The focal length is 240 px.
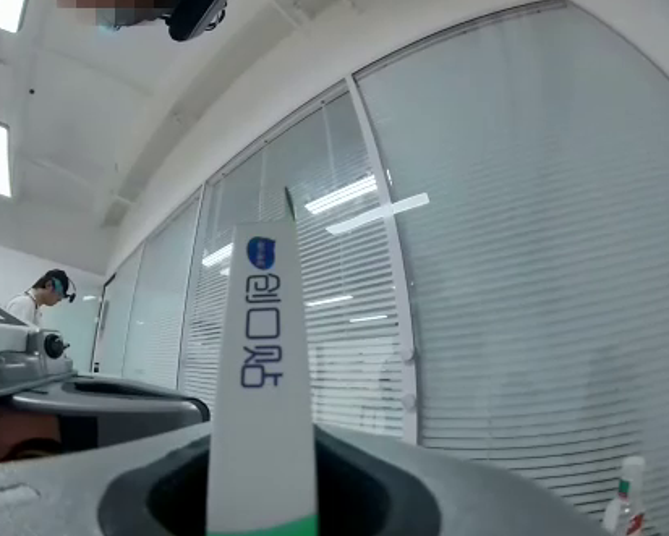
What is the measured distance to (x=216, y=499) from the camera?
0.150 feet

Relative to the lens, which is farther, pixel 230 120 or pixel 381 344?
pixel 230 120

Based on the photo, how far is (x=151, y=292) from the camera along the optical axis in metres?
1.53

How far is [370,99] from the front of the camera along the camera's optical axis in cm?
94.7

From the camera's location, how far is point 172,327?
1186mm

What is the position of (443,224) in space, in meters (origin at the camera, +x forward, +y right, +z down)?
(0.647, 0.283, -0.115)

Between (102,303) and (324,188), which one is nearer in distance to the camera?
(324,188)

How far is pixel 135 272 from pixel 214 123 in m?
1.63

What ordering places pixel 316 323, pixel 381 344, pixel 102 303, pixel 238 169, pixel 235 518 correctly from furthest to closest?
pixel 102 303
pixel 238 169
pixel 316 323
pixel 381 344
pixel 235 518

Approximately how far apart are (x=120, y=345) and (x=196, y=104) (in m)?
2.48

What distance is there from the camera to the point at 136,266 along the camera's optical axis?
6.356 ft

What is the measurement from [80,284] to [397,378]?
4334 mm

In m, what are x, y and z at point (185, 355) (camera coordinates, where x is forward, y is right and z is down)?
(1.043, -0.755, 0.449)

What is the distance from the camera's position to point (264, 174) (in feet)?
3.83

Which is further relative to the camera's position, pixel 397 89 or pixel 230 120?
pixel 230 120

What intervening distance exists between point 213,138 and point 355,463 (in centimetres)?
211.6

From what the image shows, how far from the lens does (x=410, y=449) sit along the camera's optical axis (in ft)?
0.24

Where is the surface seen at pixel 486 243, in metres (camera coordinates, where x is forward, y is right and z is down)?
(0.576, 0.364, -0.063)

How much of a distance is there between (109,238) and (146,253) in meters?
2.09

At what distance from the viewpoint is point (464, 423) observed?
1.512ft

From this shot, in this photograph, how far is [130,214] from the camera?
2594 millimetres

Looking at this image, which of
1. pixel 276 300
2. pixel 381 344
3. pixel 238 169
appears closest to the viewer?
pixel 276 300

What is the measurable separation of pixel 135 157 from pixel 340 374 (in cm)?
306.9
